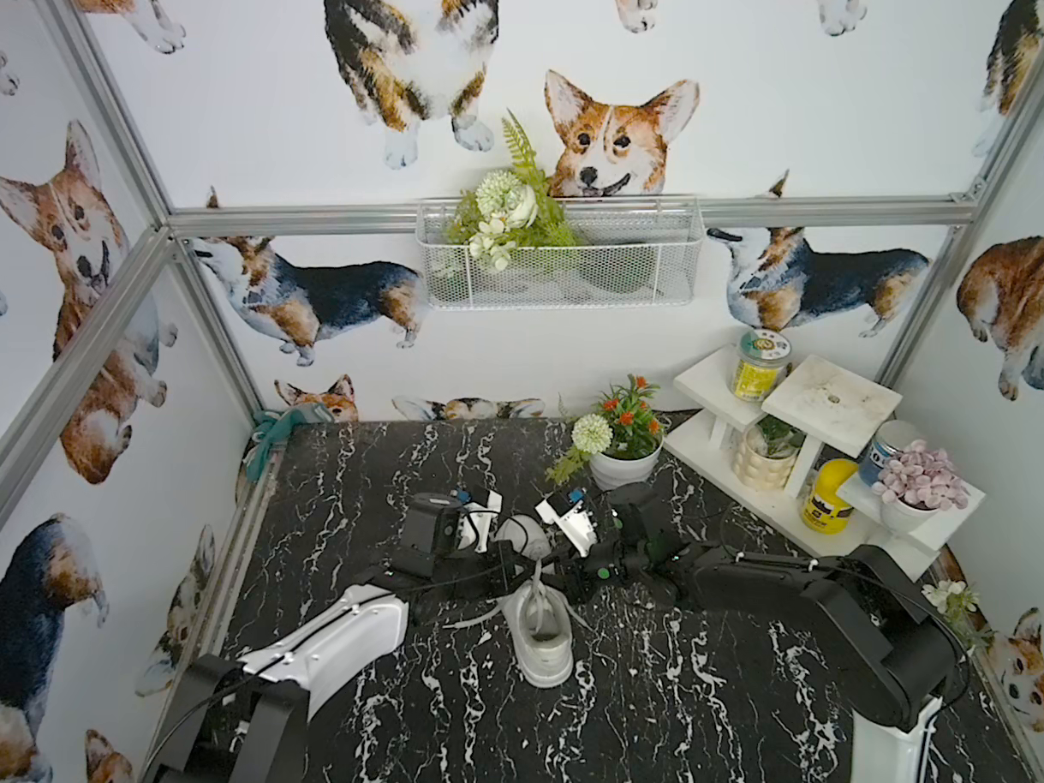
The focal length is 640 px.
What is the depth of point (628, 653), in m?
0.939
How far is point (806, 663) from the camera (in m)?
0.927
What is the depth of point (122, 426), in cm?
84.7
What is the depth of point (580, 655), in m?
0.928
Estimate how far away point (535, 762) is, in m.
0.843
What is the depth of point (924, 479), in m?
0.804
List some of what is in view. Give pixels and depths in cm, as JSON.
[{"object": "white green artificial flowers", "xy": [507, 213], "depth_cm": 80.1}, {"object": "teal cloth", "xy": [272, 427], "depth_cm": 120.3}, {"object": "cream bumpy pot plant", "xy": [763, 461], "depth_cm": 106.4}, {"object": "yellow round container", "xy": [826, 512], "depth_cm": 100.5}, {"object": "blue white can", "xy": [891, 439], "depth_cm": 87.2}, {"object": "white wire basket", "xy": [625, 251], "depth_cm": 85.7}]
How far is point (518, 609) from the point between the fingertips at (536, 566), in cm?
6.7
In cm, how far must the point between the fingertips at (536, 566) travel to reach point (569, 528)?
8.1
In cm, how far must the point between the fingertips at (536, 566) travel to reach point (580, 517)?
9.6
